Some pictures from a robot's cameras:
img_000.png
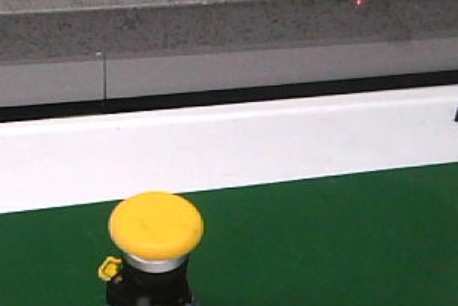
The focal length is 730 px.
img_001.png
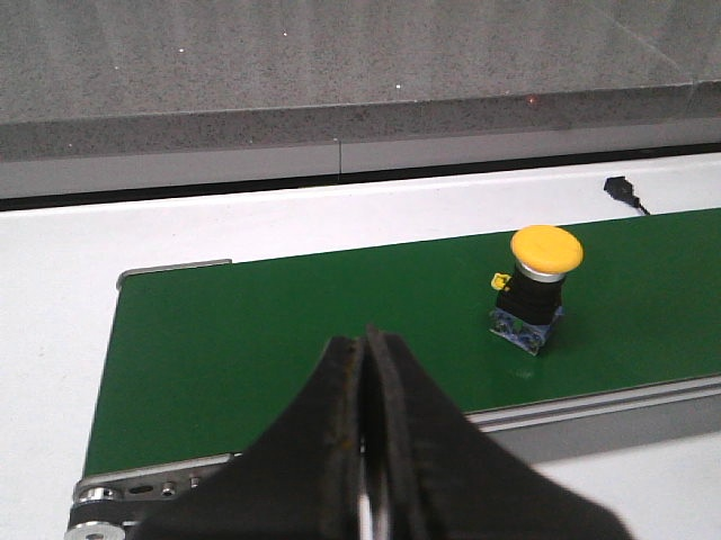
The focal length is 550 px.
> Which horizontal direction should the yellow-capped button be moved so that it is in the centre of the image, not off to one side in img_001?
left
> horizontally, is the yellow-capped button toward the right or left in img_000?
left
